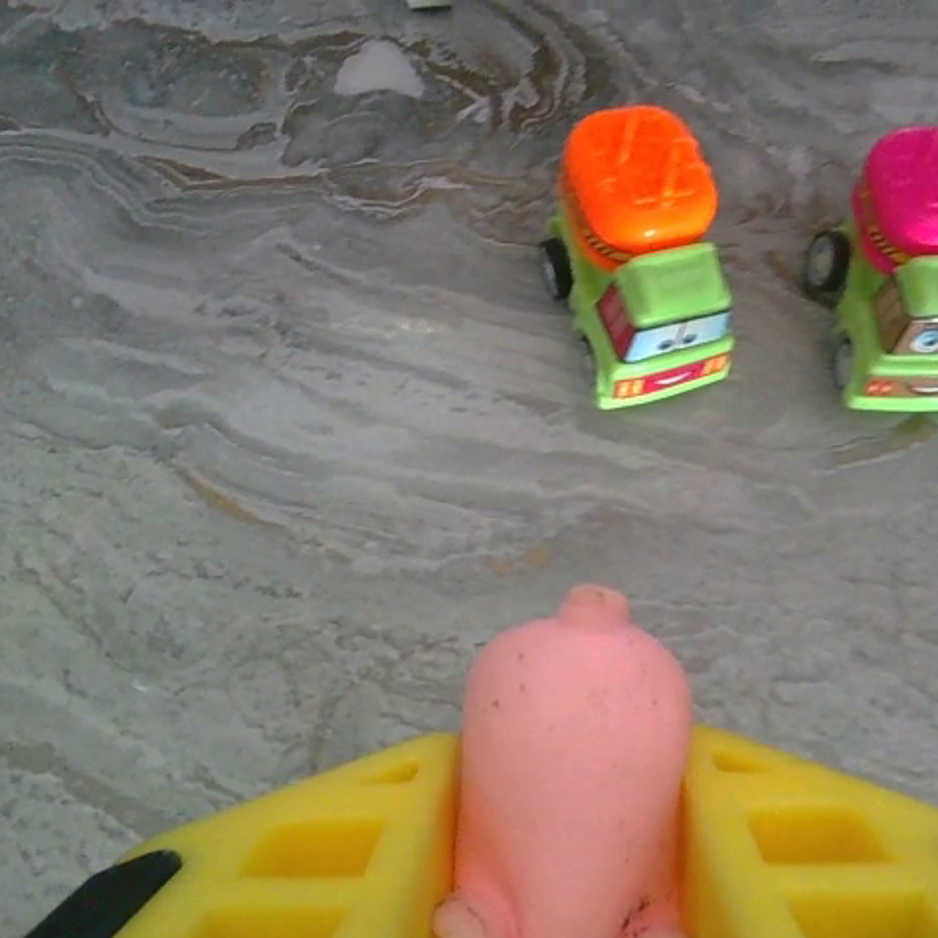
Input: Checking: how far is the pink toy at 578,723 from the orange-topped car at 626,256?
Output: Measured point to point, the pink toy at 578,723 and the orange-topped car at 626,256 are 9.4 centimeters apart.
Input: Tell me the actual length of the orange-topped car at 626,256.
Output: The length of the orange-topped car at 626,256 is about 5.5 centimeters.
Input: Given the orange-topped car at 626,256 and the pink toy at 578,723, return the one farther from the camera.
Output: Looking at the orange-topped car at 626,256 and the pink toy at 578,723, the one further back is the orange-topped car.
